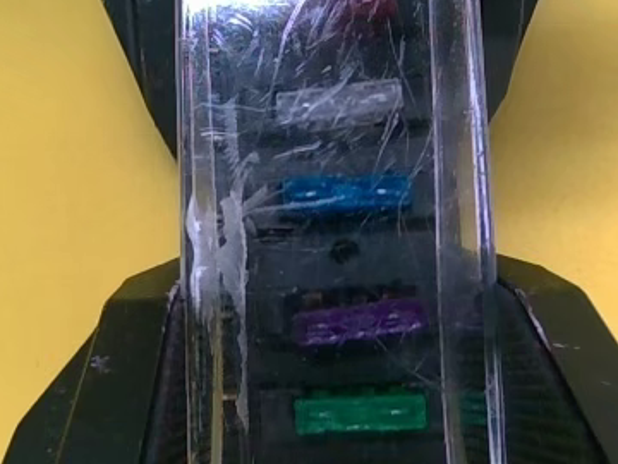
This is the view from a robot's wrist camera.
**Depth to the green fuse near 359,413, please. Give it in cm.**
about 9.1 centimetres

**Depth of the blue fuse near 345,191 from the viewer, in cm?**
about 9.1 centimetres

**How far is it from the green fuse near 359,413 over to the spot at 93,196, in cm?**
about 7.0 centimetres

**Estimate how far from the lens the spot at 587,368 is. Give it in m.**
about 0.069 metres

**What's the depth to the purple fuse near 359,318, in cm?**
about 9.1 centimetres

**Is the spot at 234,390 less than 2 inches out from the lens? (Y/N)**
N

